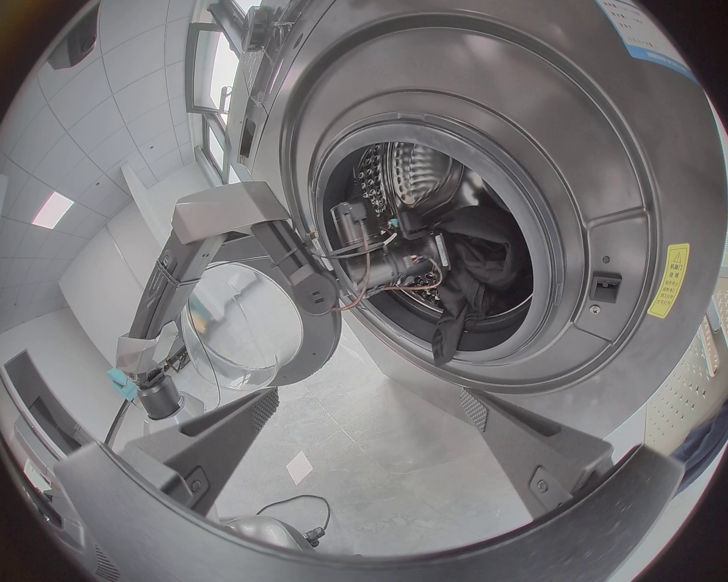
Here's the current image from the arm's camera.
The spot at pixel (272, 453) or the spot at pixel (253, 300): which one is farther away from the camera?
spot at pixel (272, 453)
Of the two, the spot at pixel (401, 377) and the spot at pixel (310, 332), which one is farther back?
spot at pixel (401, 377)
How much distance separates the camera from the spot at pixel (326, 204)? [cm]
25.5
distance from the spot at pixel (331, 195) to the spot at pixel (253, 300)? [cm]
24.4
